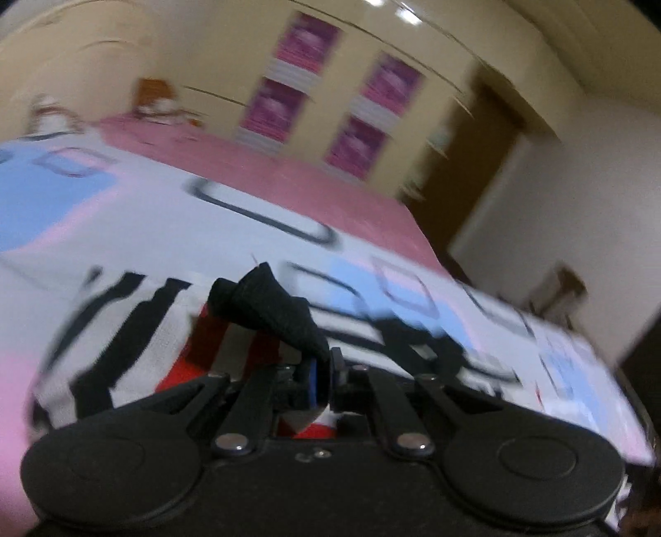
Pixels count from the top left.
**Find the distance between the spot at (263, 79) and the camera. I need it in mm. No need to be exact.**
I'd estimate 2032 mm.

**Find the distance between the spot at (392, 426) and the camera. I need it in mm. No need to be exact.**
I'd estimate 65 mm.

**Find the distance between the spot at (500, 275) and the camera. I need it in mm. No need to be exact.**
I'd estimate 2899 mm.

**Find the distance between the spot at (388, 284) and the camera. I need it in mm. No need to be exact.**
I'd estimate 489 mm.

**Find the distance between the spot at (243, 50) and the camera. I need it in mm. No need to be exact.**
I'd estimate 1856 mm.

